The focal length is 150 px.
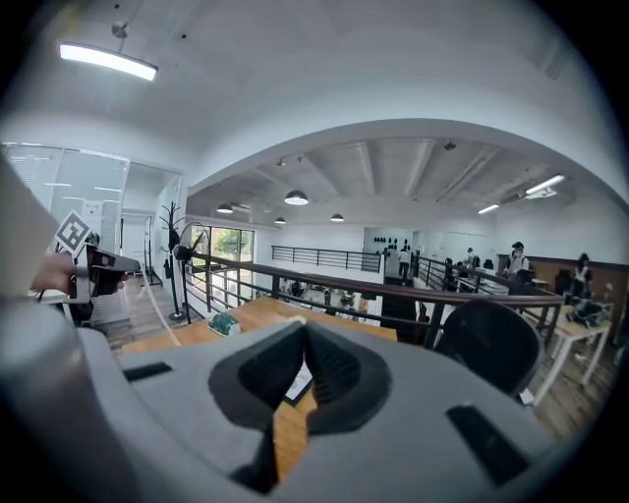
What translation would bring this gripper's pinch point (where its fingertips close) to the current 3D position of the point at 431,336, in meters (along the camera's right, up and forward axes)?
(0.841, -0.504, 0.624)

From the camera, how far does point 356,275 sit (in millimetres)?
6120

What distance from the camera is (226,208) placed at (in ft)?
13.900

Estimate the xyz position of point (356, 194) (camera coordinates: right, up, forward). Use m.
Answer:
(2.084, 2.403, 5.728)

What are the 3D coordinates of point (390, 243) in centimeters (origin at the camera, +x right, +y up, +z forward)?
(369.8, 39.7, 595.8)

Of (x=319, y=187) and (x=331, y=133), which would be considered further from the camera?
(x=319, y=187)

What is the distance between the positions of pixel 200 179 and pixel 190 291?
2083 millimetres

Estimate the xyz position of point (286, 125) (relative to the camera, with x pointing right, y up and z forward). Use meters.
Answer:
(-0.176, 1.173, 1.123)

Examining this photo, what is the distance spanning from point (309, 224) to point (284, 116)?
601.6cm

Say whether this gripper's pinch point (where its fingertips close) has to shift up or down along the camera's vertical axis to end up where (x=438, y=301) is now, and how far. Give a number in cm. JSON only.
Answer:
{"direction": "down", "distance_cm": 24.6}

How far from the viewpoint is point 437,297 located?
71.4 cm

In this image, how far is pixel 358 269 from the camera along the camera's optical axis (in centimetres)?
618.5

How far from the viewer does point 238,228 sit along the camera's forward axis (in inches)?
249.05

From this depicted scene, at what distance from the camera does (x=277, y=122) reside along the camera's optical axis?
1.174 m

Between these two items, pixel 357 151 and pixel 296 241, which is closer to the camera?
pixel 357 151

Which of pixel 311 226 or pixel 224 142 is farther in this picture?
pixel 311 226

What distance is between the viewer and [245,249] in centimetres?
717.4

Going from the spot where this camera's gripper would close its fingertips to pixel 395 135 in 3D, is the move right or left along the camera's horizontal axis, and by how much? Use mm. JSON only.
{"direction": "right", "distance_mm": 693}

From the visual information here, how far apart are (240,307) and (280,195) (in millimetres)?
5887

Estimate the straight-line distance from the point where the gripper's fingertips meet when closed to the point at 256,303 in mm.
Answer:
1062

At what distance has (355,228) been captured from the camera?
6307 millimetres

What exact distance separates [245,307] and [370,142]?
13.502 ft

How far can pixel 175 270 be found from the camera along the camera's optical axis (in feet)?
5.933

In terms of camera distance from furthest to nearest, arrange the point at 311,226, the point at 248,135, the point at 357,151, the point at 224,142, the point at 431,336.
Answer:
the point at 311,226 > the point at 357,151 > the point at 224,142 > the point at 248,135 > the point at 431,336

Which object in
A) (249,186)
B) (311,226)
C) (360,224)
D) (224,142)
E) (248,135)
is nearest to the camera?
(248,135)

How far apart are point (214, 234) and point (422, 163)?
24.747ft

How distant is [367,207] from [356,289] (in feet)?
18.879
